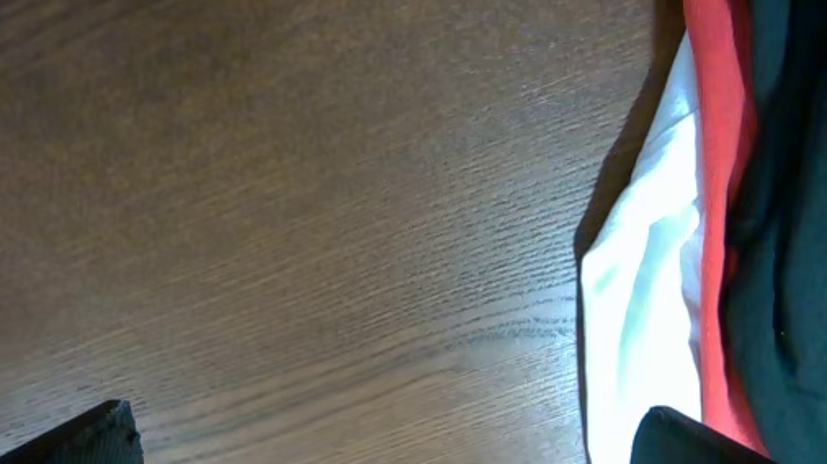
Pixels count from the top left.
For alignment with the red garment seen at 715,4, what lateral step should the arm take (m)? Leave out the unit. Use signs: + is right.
0.108

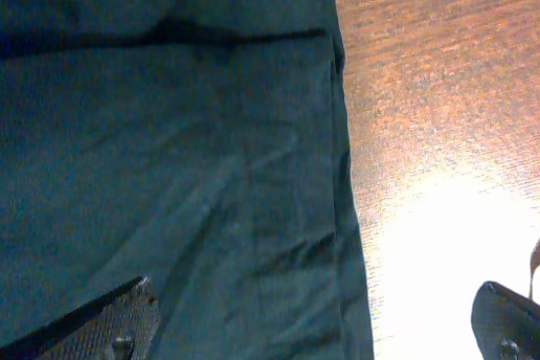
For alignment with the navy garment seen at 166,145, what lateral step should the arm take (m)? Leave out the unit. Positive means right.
-0.083

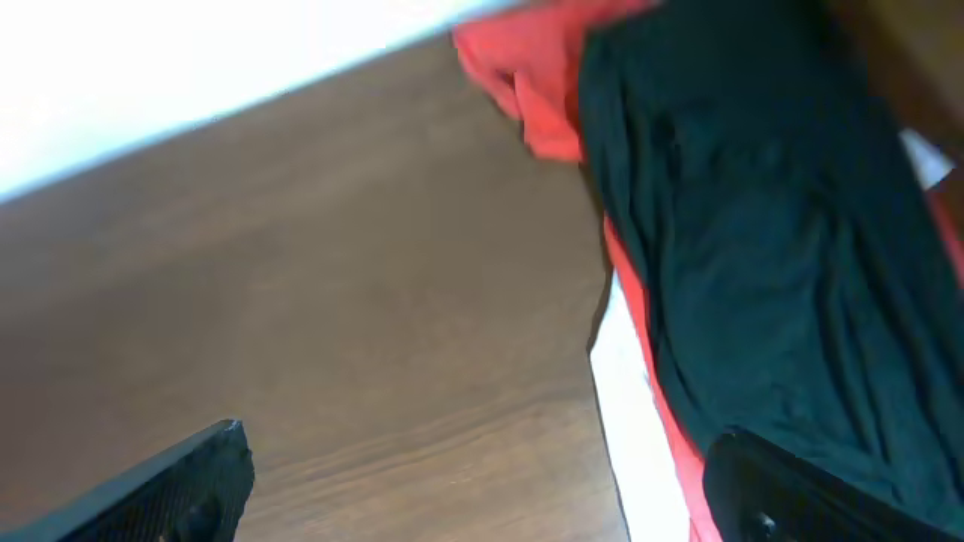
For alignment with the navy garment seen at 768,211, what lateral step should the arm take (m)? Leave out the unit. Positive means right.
0.258

